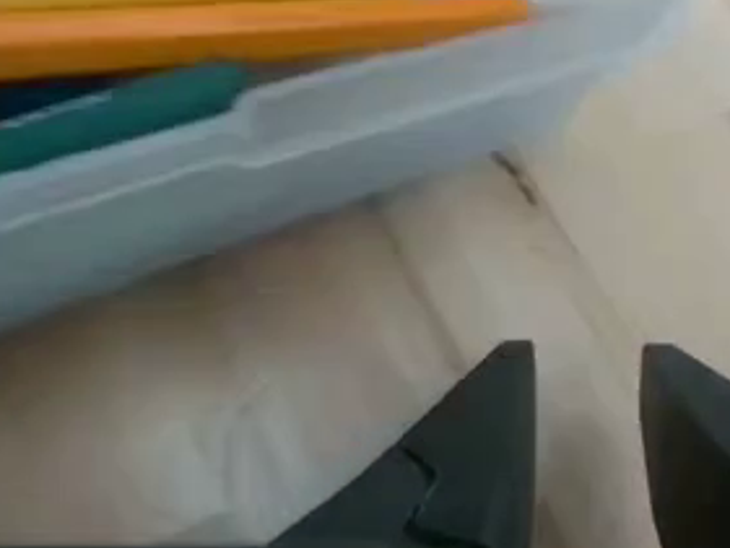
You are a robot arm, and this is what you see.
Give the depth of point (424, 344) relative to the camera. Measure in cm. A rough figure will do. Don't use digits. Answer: Twelve centimetres
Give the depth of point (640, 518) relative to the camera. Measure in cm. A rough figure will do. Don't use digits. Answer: Eleven centimetres
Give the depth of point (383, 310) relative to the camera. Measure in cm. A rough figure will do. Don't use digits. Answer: Twelve centimetres
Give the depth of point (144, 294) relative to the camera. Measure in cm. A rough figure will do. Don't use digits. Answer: Twelve centimetres
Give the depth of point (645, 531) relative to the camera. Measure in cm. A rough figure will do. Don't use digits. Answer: Eleven centimetres
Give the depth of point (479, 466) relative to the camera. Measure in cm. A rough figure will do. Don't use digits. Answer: Seven centimetres
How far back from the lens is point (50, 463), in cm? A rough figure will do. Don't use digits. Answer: Eleven centimetres
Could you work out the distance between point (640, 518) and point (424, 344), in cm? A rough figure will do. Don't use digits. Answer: Four centimetres
